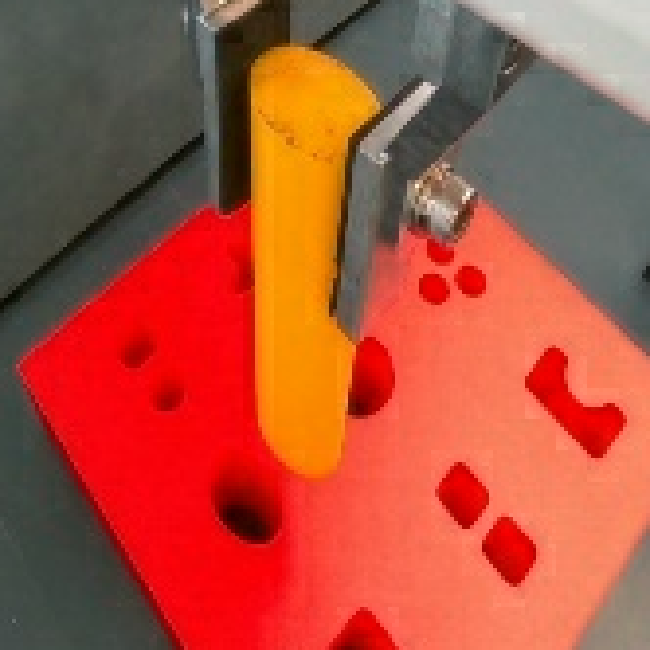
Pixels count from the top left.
Is it the red block seen at (577, 604) or the spot at (158, 33) that's farther from the camera? Use a full sentence.
Between the red block seen at (577, 604) and the spot at (158, 33), the object deeper in the scene is the spot at (158, 33).
I want to know how far the spot at (456, 60) is from the camera. Use a full sentence.
From the viewpoint of this photo, the spot at (456, 60) is 0.110 m away.
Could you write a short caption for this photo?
A gripper holds a yellow-orange peg over a red board with shaped holes.
Find the distance between the spot at (295, 92) and the camera. Use a full sentence.
Along the camera's viewing axis, the spot at (295, 92) is 0.135 m out.
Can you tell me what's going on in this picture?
A metal gripper is holding a yellow-orange peg above a red board that has holes of various shapes cut into it.
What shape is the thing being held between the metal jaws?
A rounded cylinder
